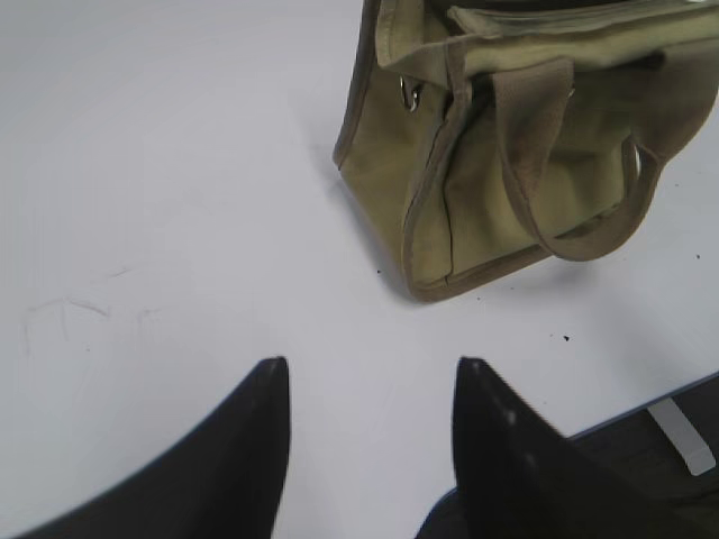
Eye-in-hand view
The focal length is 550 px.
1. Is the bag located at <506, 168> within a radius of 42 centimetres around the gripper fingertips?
Yes
